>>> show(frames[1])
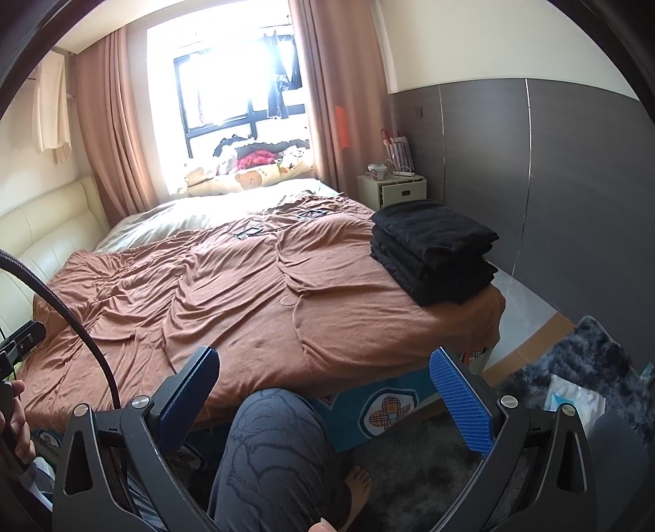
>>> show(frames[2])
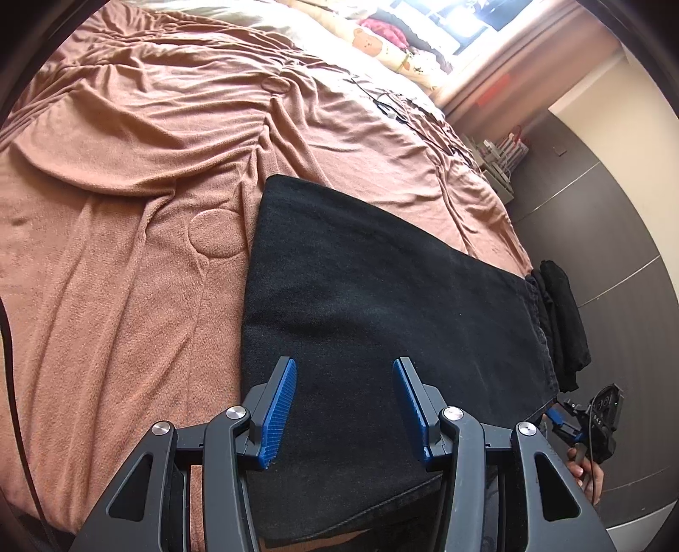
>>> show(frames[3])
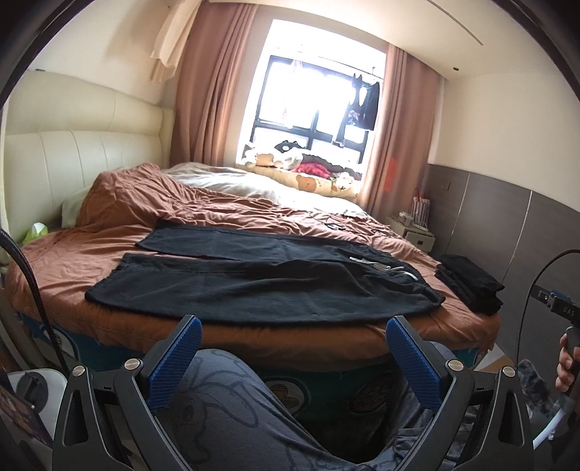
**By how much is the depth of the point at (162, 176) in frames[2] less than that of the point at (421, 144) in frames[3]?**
1.66 meters.

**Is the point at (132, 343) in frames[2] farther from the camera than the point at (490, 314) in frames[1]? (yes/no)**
No.

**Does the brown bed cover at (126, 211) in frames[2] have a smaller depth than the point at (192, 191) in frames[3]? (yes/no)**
Yes.

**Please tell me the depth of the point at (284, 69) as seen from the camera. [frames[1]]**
1.49 meters.

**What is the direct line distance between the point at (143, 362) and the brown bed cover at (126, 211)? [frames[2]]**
0.12 meters.

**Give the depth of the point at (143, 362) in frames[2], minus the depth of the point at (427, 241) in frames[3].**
-1.67 meters.

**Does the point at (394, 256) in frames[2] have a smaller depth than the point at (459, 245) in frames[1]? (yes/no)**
Yes.

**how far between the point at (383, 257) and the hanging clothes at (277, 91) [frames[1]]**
1.71 meters.

